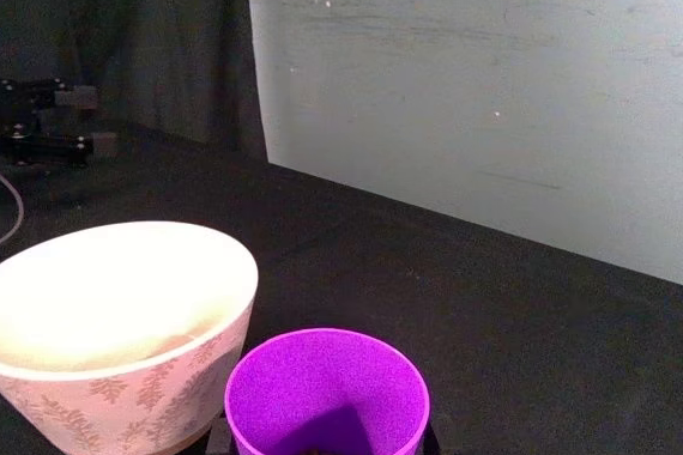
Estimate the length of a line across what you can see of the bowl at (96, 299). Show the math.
Physical span ≈ 13.1 cm
Edges: (28, 419), (217, 231)
Span in pixels = sqrt((217 - 28)^2 + (419 - 231)^2) = 267 px
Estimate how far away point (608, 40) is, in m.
0.560
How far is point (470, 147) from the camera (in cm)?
72.0
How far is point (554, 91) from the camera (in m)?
0.616
